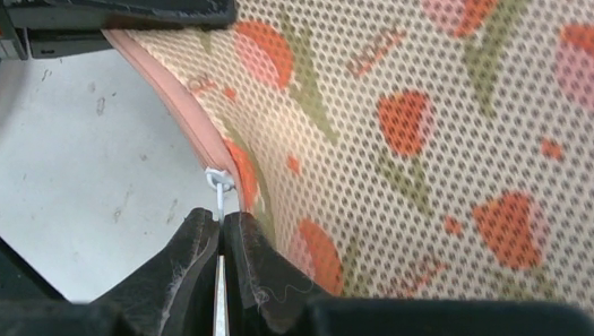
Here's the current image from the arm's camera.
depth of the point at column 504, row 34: 17 cm
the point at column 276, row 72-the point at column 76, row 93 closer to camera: The point at column 276, row 72
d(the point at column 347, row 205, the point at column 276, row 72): 5 cm
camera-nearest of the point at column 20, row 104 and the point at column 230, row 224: The point at column 230, row 224
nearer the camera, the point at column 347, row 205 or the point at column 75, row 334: The point at column 75, row 334
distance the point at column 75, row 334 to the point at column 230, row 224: 10 cm
